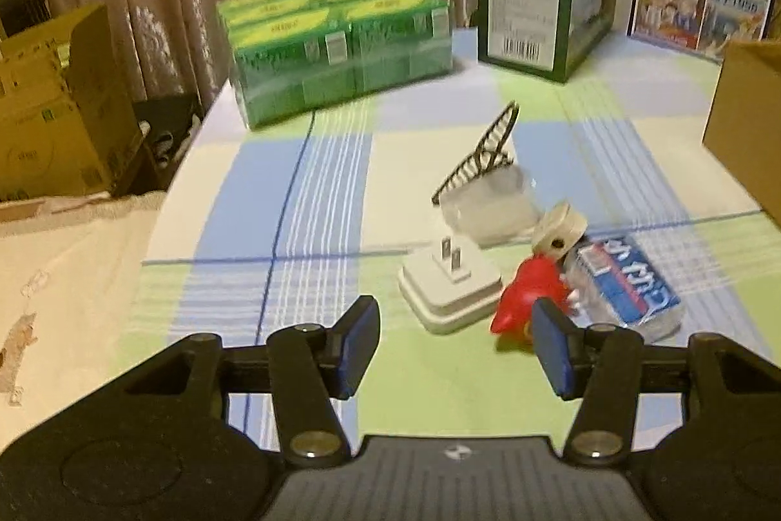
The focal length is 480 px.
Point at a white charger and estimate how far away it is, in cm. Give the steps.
Position in the image: (450, 284)
Opposite edges: (408, 304), (491, 262)
Apparent span = √((491 - 408)² + (304 - 262)²) = 93 px
True span ≈ 6.3 cm
Distance from the camera = focal length · true span / apparent span = 480 · 6.3 / 93 = 32.5 cm
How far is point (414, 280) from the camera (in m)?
0.321
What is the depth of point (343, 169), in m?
0.458
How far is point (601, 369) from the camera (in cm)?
8.3
